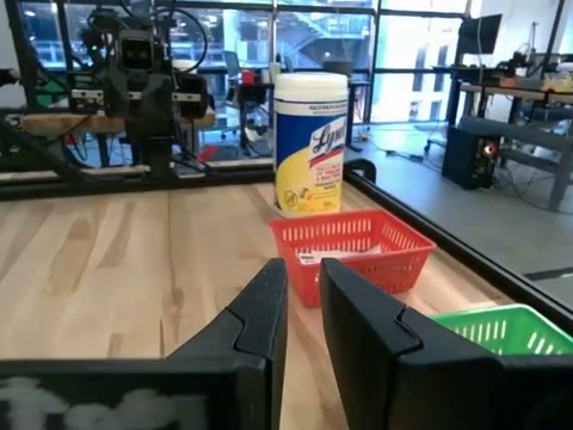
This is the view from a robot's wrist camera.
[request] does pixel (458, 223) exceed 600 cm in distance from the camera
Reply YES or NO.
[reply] NO
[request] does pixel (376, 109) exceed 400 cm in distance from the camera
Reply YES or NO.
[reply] YES
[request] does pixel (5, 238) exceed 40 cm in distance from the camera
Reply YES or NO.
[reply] YES
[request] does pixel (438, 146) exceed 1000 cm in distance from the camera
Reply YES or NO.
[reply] NO
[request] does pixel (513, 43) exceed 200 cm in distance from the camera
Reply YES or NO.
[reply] YES
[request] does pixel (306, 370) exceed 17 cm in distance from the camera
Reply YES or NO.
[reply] YES
